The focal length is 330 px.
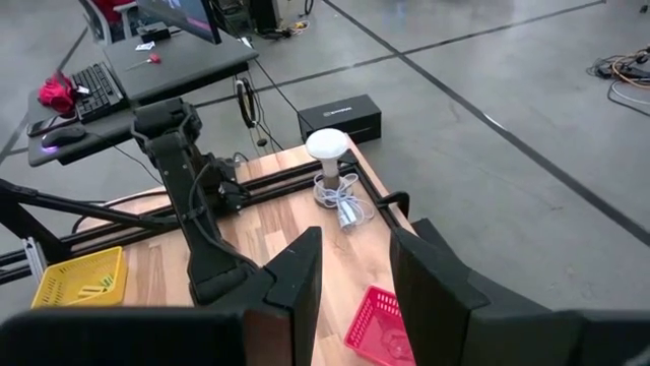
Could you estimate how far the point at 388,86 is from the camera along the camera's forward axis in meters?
2.923

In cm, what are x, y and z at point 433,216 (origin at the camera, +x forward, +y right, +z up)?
(184.5, 60.5, -18.2)

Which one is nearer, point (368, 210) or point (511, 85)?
point (368, 210)

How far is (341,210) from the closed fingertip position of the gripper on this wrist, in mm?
648

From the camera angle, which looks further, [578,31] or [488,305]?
[578,31]

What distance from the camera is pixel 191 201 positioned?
421mm

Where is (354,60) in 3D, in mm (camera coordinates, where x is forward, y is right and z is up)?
(3367, 305, 1260)

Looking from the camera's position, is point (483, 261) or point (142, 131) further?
point (483, 261)

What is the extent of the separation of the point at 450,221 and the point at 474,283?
186.6cm

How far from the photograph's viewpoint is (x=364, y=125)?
226.9 cm

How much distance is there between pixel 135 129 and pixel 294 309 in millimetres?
481

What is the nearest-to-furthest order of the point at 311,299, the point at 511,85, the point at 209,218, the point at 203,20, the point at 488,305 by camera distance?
the point at 488,305
the point at 311,299
the point at 209,218
the point at 203,20
the point at 511,85

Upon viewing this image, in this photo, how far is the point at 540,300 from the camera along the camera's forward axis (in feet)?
4.729

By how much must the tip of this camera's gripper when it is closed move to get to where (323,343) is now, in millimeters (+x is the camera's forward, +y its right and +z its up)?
(468, -14, -262)

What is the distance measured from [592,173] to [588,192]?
0.600 ft

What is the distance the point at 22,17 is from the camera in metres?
4.878

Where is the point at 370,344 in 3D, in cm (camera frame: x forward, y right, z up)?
(56.8, 7.8, -27.8)

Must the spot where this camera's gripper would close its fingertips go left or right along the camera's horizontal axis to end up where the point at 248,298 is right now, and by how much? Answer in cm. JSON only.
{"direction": "left", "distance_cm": 2.5}

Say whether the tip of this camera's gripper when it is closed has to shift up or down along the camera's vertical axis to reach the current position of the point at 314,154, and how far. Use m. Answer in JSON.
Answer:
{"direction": "up", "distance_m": 0.082}

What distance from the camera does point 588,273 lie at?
1507 millimetres

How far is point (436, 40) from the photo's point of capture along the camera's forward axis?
3524 millimetres

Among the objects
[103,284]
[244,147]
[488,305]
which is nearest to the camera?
[488,305]

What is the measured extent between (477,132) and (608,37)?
213.0 centimetres

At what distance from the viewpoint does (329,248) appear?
72.0 centimetres

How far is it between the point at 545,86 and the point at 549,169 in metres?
1.063

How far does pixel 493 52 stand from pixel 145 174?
128.94 inches

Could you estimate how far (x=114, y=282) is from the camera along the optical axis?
0.654 m
